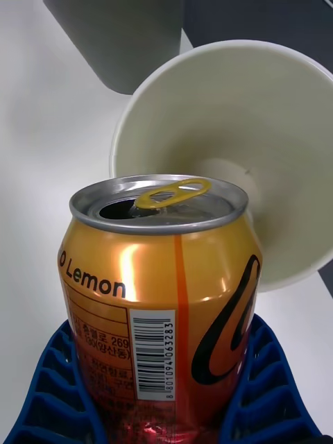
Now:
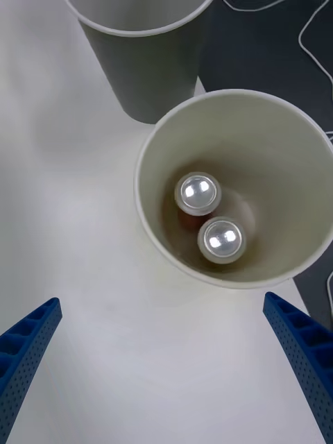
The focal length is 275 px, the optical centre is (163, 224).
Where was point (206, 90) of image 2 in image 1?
[192, 45]
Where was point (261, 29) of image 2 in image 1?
out of view
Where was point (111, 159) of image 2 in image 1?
[94, 139]
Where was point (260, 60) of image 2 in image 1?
out of view
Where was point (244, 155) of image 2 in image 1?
[242, 122]
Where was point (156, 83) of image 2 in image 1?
[131, 43]
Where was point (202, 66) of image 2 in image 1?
[186, 16]
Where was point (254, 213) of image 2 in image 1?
[259, 185]
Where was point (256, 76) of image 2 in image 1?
[250, 22]
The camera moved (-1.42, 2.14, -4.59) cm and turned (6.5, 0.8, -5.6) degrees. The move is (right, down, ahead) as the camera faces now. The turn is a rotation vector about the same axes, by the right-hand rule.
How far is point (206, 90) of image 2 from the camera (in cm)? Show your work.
Same point in image 1: (192, 45)
Lens distortion: small
With the camera's turn undone = (192, 45) rotated by (-6.5, -0.8, 5.6) degrees = (201, 90)
Disparity in x = 201 − 206 = -5 px, too small to triangulate
Estimated depth ≈ 57.3 cm
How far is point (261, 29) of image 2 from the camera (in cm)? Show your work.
Same point in image 1: out of view, so can't triangulate
Estimated depth ≈ 60.7 cm
